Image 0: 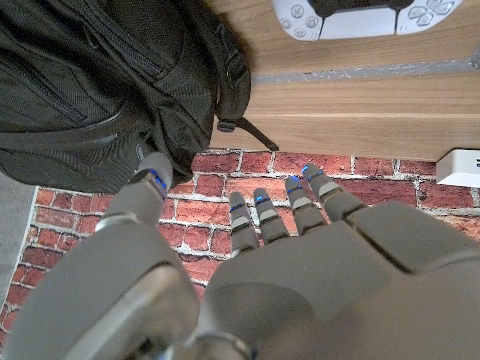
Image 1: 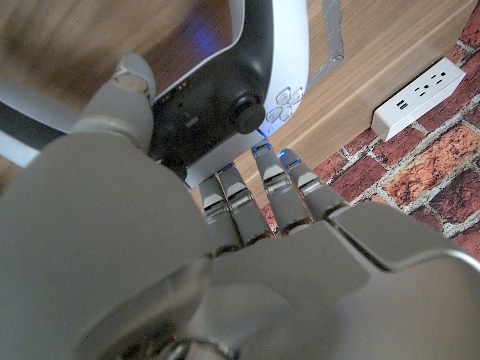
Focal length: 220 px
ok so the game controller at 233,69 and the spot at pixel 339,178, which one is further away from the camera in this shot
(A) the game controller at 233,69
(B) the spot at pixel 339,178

B

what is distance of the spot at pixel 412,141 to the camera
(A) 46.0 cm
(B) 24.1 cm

A

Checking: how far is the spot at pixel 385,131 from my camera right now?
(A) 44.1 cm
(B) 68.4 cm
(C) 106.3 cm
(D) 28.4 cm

A

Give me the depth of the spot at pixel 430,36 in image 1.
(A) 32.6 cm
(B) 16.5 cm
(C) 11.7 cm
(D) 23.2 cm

A

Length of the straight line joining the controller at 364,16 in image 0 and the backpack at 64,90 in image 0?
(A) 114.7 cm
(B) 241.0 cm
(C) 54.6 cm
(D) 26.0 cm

D

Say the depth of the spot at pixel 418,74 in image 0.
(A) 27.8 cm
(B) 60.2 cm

A

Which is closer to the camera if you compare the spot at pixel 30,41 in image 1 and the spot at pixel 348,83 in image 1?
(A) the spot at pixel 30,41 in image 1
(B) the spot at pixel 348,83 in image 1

A

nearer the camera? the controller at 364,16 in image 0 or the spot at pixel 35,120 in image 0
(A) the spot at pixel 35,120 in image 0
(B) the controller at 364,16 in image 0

B

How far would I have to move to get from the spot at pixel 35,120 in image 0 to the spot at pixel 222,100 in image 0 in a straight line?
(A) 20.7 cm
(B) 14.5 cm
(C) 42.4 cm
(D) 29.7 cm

A

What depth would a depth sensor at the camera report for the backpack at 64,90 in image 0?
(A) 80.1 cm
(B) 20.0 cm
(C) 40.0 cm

B

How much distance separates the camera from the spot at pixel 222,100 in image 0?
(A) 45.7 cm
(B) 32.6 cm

B

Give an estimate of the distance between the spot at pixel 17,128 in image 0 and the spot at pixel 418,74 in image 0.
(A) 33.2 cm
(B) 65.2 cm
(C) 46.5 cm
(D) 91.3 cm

C

